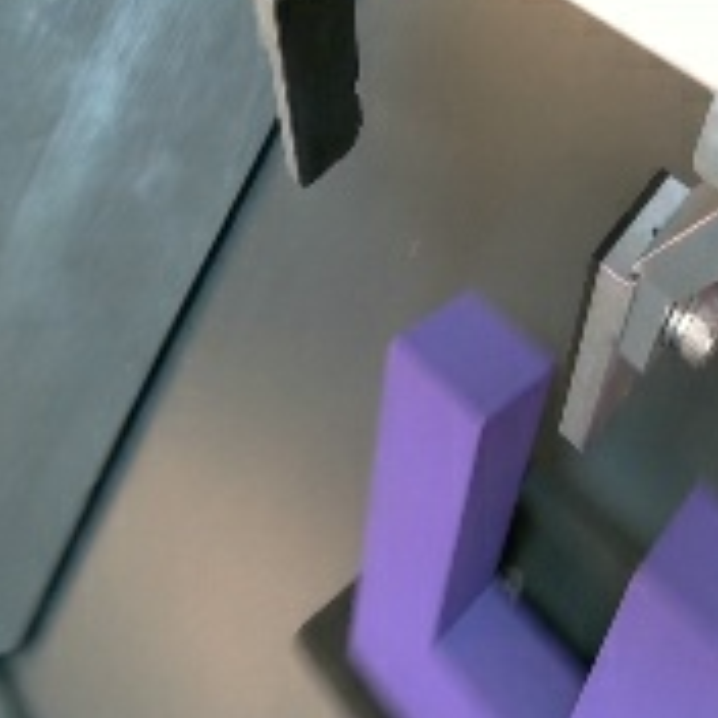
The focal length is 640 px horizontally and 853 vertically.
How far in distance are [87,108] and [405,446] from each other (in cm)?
22.5

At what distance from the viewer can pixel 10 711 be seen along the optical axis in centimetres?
33.6

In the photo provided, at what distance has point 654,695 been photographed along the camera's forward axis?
4.87 inches

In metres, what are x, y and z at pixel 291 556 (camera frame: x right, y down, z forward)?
(-0.028, 0.064, 0.273)

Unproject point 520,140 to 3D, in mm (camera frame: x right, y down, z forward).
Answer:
(66, -66, 257)

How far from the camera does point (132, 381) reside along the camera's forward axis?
0.33 metres

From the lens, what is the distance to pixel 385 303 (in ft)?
0.90

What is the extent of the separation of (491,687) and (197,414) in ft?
0.62

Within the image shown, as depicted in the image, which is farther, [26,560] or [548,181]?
[26,560]

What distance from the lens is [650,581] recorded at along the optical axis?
0.390ft

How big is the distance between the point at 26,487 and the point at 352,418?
174mm

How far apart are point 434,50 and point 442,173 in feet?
0.15

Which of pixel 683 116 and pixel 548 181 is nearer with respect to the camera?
pixel 683 116

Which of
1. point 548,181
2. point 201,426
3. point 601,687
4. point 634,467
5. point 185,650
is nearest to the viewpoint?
point 601,687

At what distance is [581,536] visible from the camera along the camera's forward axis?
169mm

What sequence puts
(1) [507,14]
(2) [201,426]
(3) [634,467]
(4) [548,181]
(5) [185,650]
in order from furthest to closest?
(2) [201,426]
(5) [185,650]
(1) [507,14]
(4) [548,181]
(3) [634,467]

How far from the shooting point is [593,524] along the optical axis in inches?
6.73

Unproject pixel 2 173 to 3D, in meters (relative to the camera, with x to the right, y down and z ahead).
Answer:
(-0.164, -0.064, 0.308)

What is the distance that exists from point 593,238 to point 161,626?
231 millimetres

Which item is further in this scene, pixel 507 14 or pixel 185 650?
pixel 185 650

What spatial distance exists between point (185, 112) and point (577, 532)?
0.24 m

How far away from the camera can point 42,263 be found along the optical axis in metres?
0.32

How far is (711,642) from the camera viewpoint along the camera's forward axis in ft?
0.36
